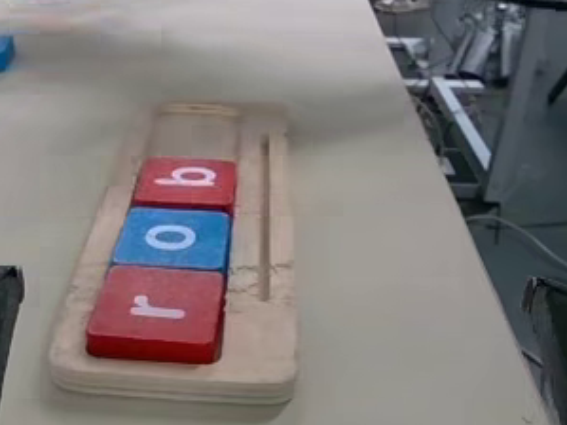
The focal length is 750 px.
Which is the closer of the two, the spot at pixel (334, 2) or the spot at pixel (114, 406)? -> spot at pixel (114, 406)
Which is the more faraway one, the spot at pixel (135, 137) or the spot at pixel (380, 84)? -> spot at pixel (380, 84)
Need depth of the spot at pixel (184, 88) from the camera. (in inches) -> 14.1
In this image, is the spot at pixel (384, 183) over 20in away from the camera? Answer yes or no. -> No
